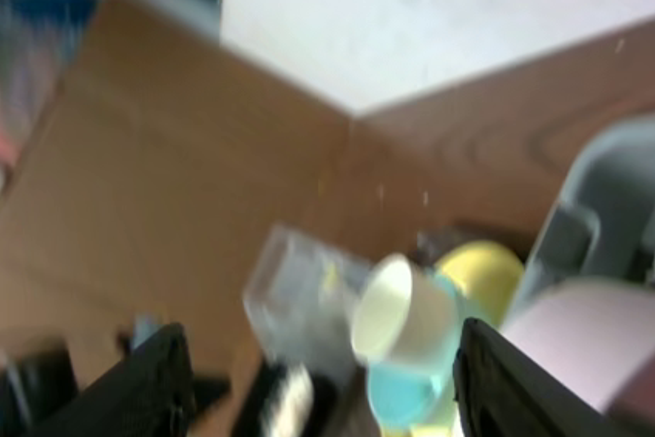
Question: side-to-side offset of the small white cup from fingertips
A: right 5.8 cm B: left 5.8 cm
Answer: A

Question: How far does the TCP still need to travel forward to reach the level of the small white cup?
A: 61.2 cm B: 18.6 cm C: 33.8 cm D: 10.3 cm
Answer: B

